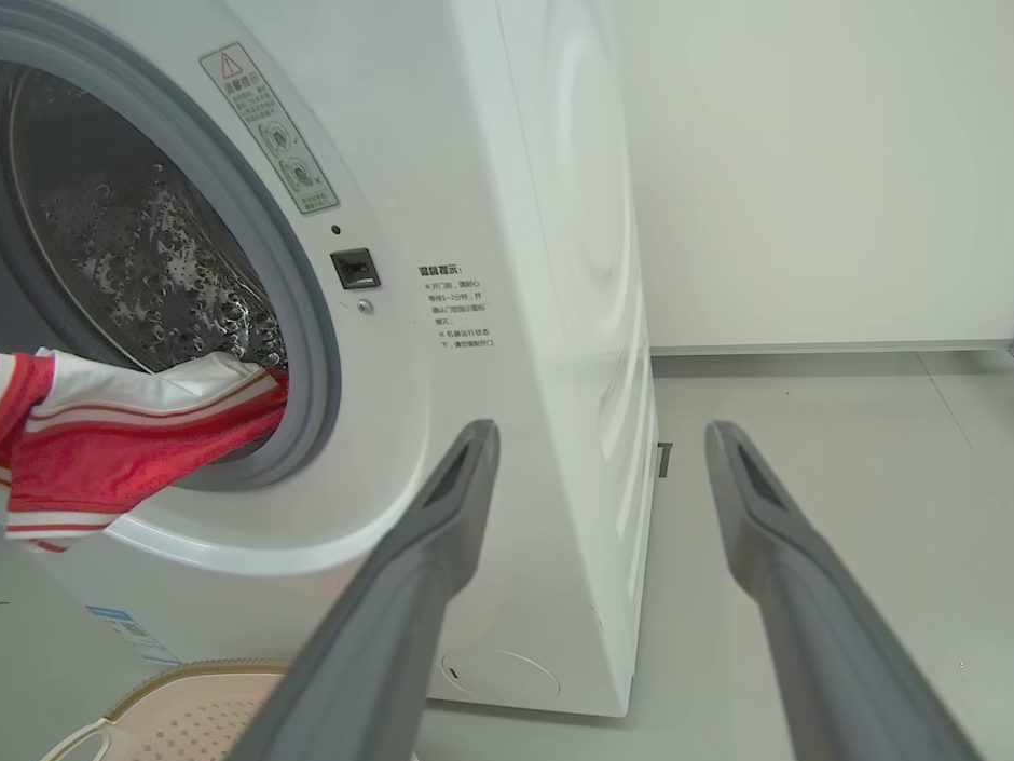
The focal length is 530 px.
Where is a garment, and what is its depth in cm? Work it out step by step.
Position in the image: (108, 432)
Edge pixels: (87, 535), (91, 360)
Size in the image = sqrt((91 - 87)^2 + (535 - 360)^2) = 175 px
Physical size: about 10.5 cm
Depth = focal length * physical size / size in the image = 530 * 10.5 / 175 = 31.8 cm
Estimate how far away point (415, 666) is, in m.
0.069
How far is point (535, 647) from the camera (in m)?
0.466
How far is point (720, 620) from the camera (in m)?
0.629
